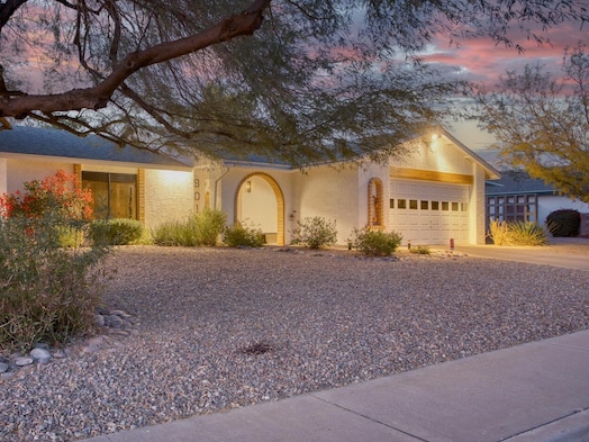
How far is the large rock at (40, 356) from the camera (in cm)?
589.3
